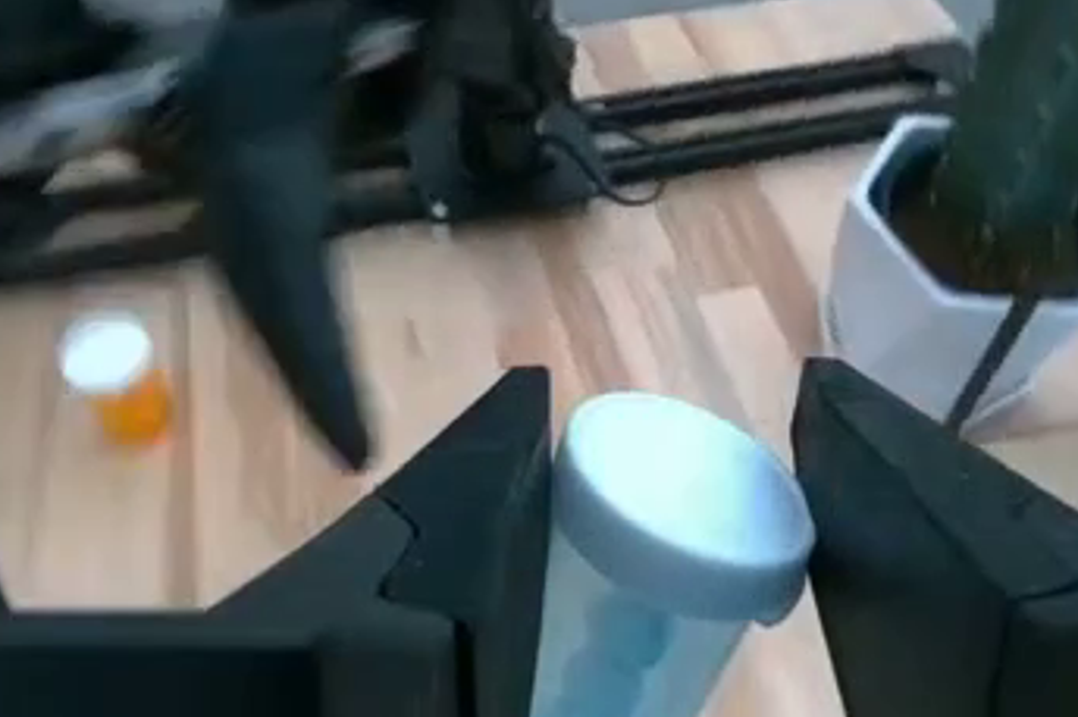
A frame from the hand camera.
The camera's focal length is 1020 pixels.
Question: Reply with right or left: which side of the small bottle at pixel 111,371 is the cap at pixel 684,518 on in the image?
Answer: right

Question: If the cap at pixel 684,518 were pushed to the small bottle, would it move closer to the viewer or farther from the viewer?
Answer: farther

